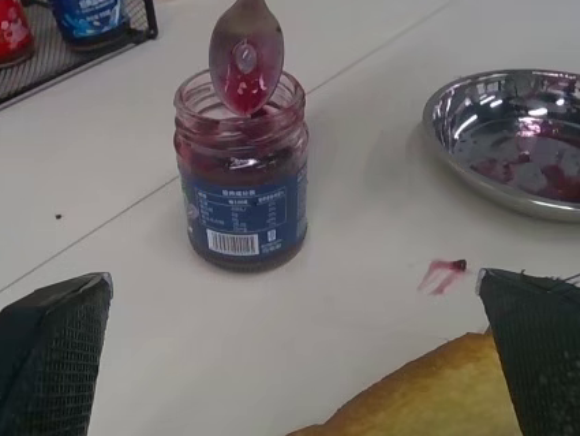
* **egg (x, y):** No egg in view
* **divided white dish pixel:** Not in frame
* **the point at (423, 38) observed depth (cm):** 45
